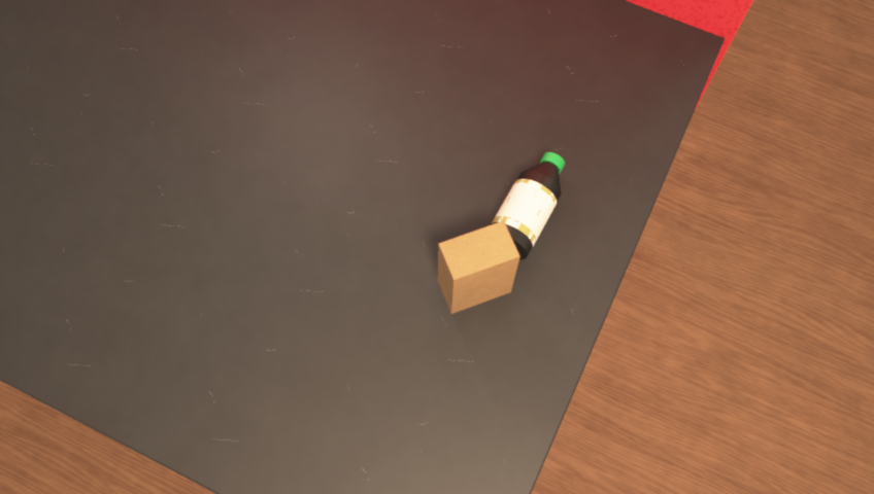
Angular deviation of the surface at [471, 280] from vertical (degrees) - 0°
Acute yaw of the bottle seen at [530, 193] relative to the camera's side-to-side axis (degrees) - 61°
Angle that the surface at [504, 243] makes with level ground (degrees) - 0°
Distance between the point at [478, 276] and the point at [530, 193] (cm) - 15.1cm
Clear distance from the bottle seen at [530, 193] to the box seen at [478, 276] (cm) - 1.1cm
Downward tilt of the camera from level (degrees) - 67°
